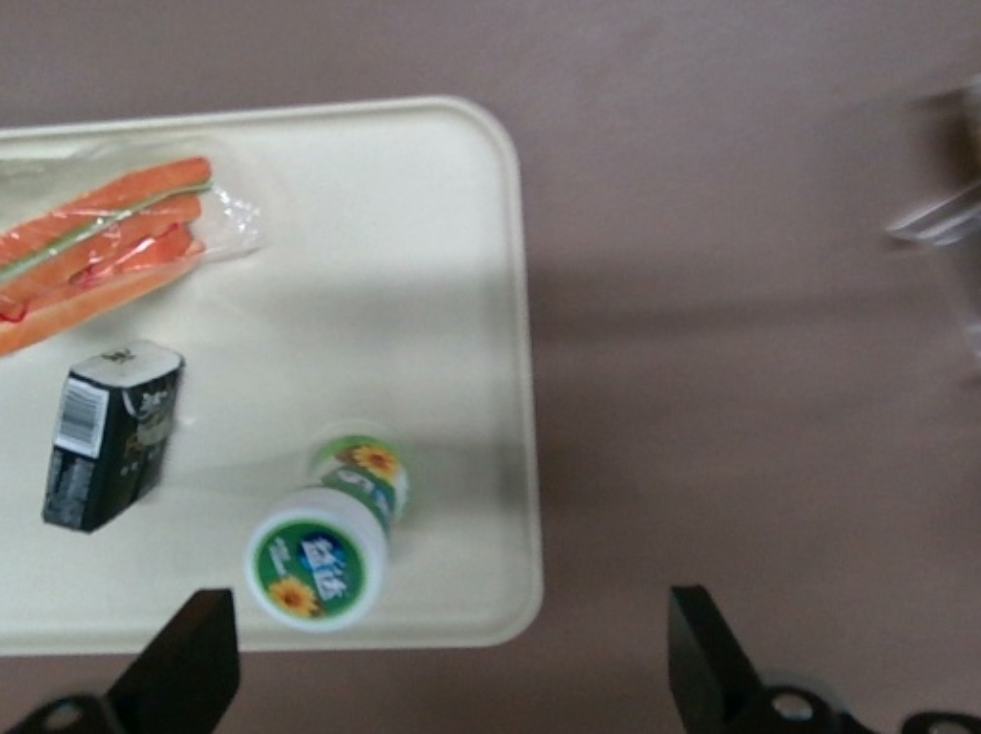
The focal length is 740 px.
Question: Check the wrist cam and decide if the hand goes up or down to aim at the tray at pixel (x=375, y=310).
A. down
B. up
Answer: B.

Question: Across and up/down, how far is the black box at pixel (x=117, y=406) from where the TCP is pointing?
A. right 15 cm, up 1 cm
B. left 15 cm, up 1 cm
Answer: B.

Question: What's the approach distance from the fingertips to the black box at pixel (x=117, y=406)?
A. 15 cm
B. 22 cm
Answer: A.

